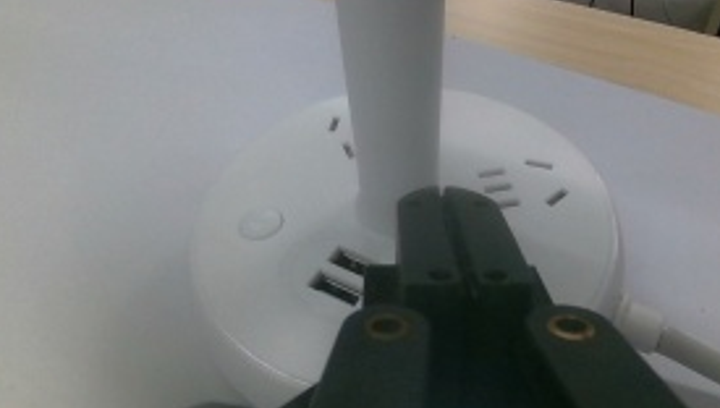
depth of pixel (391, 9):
4.0 in
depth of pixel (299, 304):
5.2 in
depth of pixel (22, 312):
6.9 in
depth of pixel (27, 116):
9.9 in
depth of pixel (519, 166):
6.2 in
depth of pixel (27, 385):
6.2 in
